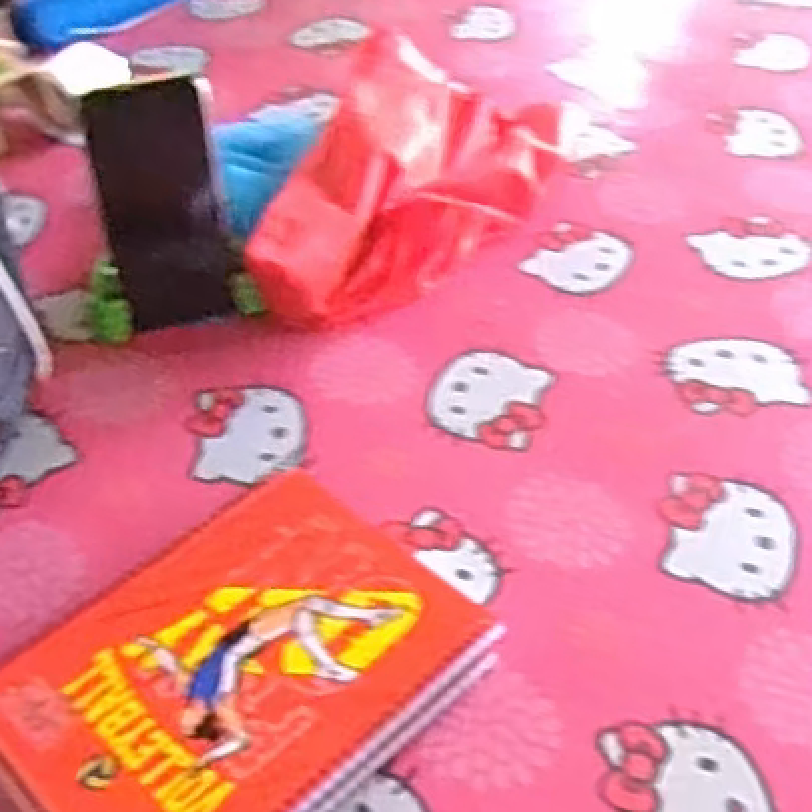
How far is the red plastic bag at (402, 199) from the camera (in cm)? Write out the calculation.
Opposite edges: (437, 66), (287, 326)
True size ≈ 22.0 cm
Apparent size = √((437 - 287)² + (326 - 66)²) = 300 px
Focal length ≈ 1120 px
Distance = focal length · true size / apparent size = 1120 · 22.0 / 300 = 82.1 cm
